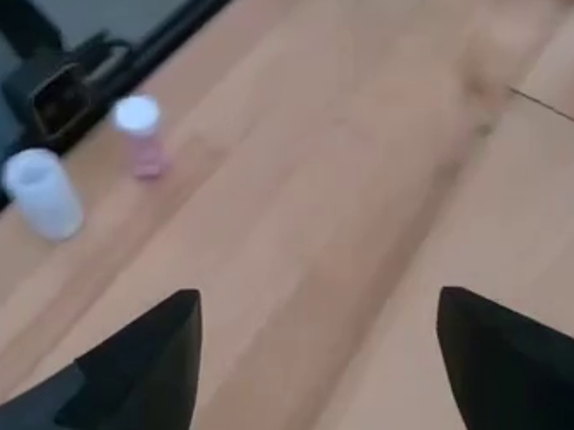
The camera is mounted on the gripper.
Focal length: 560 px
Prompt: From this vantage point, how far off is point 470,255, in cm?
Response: 32.9 centimetres

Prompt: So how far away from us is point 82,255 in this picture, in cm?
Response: 35.8 centimetres

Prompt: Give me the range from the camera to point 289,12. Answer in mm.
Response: 482 millimetres

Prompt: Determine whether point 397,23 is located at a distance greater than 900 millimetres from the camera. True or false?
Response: false

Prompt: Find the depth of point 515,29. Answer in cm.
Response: 49.3 centimetres

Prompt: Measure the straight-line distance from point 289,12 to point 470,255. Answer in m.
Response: 0.274 metres

